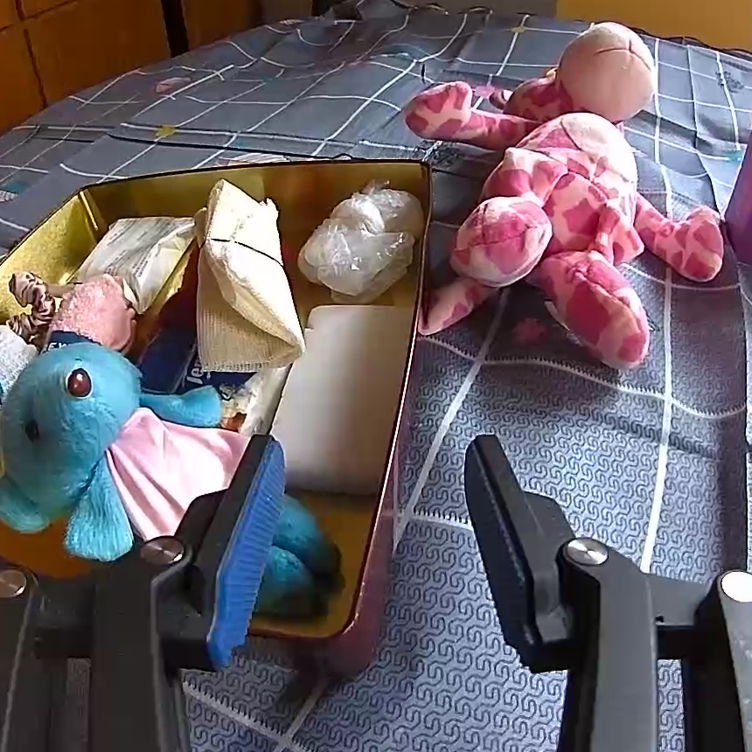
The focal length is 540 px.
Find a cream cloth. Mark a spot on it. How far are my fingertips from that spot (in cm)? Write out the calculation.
Where the fingertips would meet: pixel (377, 453), depth ≈ 12.9 cm
Cream cloth: pixel (246, 315), depth ≈ 21.7 cm
Ahead = object depth − fingertip depth = 21.7 − 12.9 = 8.8 cm
Right of the fingertips ≈ -5.3 cm
Down from the fingertips ≈ -3.2 cm
Distance = √(ahead² + right² + down²) = √(8.8² + (-5.3)² + (-3.2)²) = 10.8 cm
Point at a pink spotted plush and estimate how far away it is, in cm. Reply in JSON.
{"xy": [532, 209], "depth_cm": 22.7}
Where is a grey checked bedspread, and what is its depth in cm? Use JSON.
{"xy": [727, 453], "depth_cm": 21.2}
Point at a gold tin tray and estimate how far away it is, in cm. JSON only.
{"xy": [304, 189], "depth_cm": 34.6}
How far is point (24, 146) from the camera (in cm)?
62.9
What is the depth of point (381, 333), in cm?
25.0
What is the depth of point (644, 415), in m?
0.23
